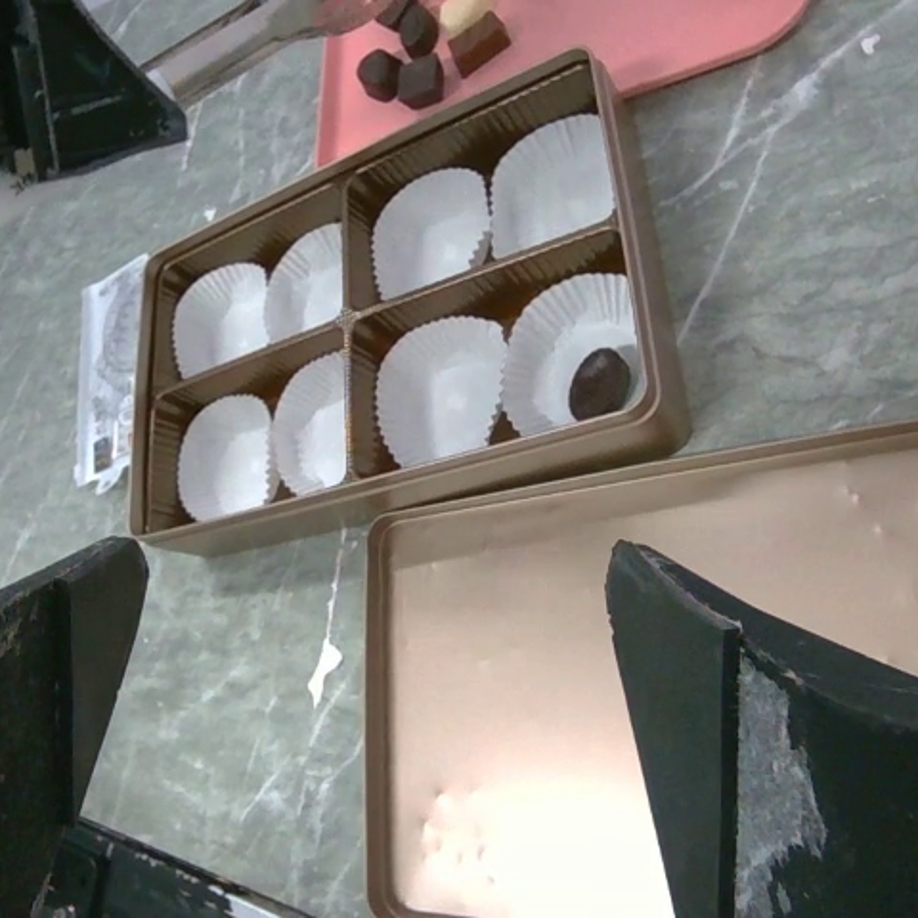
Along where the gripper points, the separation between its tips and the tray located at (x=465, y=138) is 0.35 m.
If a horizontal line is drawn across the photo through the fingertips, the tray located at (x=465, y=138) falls above it.
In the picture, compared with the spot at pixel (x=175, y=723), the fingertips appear higher.
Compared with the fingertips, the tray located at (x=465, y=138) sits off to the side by 0.04 m right.
